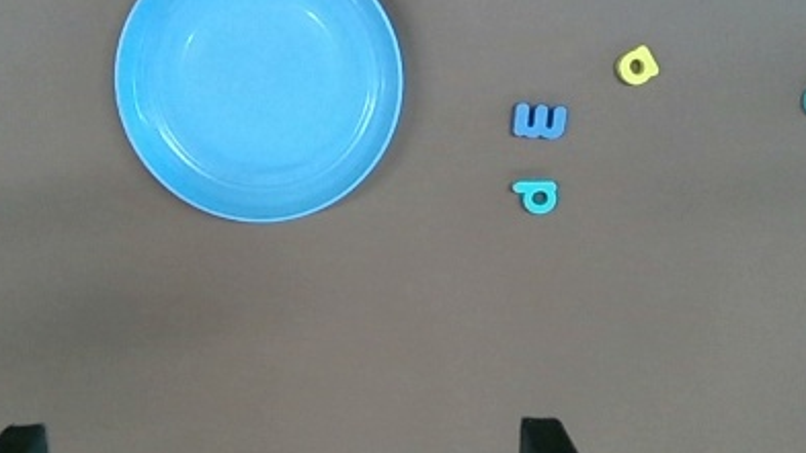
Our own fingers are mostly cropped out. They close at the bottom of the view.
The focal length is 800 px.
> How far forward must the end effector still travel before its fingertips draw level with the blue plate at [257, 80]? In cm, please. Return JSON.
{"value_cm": 40.9}
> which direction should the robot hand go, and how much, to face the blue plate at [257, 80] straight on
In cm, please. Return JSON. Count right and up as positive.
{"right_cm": -4.8, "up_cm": 6.6}
